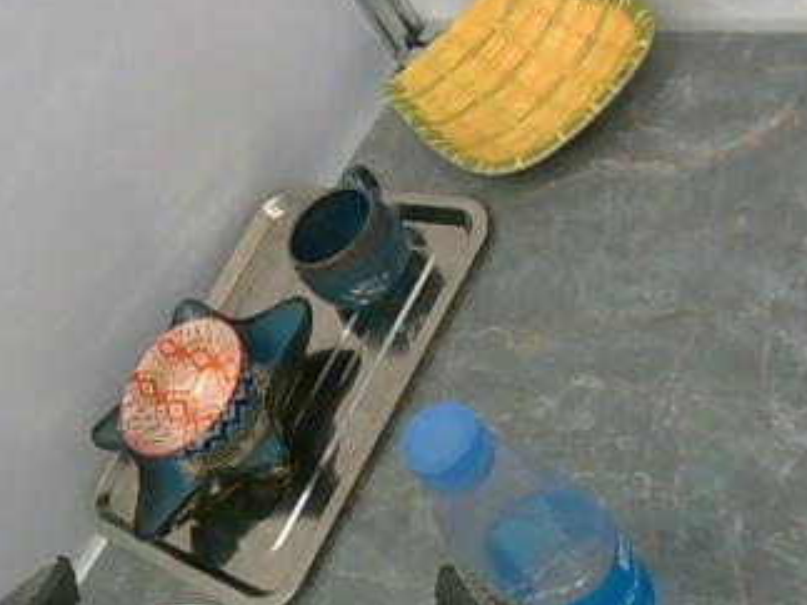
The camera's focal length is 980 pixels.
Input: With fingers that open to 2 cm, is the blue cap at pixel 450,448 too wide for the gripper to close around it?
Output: Yep
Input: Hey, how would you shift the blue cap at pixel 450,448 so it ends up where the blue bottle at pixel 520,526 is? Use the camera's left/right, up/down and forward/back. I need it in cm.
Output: 3.5 right, 3.2 down, 3.1 forward
